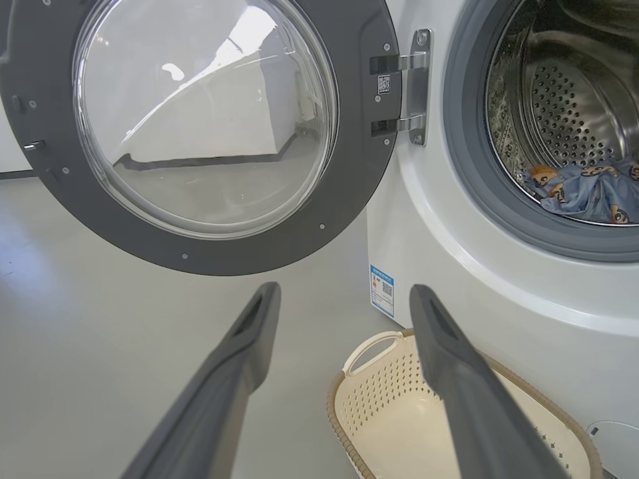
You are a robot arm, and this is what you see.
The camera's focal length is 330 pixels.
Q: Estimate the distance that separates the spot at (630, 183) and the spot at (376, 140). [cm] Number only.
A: 33.2
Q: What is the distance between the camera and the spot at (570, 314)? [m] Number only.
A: 0.358
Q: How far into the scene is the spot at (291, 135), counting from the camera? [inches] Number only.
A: 15.2
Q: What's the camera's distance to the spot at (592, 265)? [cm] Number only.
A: 32.9
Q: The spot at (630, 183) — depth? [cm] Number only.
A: 39.2
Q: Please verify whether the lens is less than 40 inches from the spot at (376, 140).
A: Yep.
